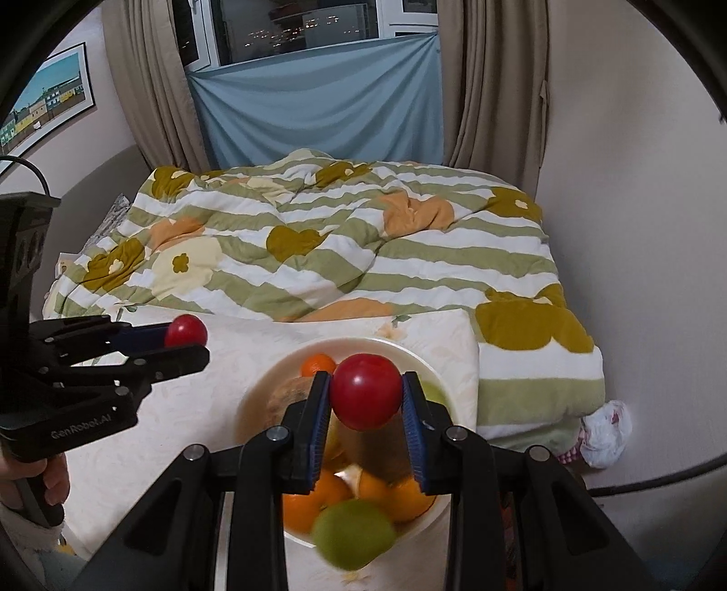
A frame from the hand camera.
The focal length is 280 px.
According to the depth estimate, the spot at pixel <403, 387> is 11.0 centimetres from the camera.
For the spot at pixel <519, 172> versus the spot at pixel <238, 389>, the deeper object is the spot at pixel <519, 172>.
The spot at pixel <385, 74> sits 94.3 centimetres from the camera.
